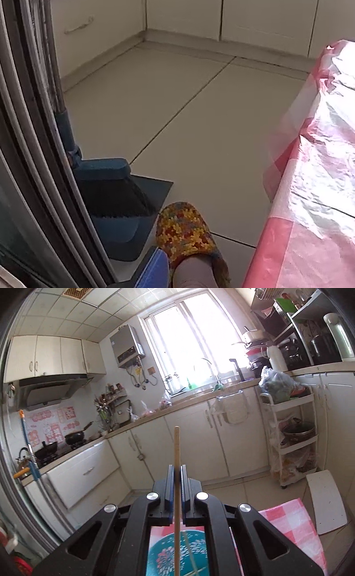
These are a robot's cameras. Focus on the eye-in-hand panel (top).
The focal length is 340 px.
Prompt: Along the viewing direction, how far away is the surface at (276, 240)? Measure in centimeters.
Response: It's roughly 17.5 centimeters from the lens.

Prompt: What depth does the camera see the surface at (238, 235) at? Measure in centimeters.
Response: Around 70.1 centimeters.

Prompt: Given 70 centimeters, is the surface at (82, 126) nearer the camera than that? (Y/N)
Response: N.

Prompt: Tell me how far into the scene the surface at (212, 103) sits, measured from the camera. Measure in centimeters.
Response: It's about 110.3 centimeters away.

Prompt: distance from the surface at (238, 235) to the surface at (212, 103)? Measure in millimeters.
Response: Straight line: 523 millimeters.

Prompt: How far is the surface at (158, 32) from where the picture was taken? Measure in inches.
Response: About 58.3 inches.

